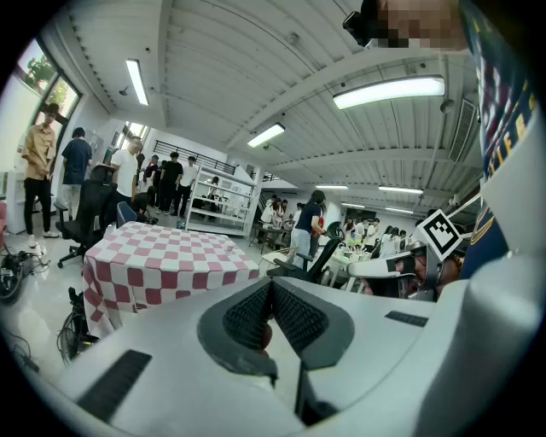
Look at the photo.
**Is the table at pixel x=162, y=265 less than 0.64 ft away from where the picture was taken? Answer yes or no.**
No

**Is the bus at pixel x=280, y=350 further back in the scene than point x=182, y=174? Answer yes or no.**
Not in the image

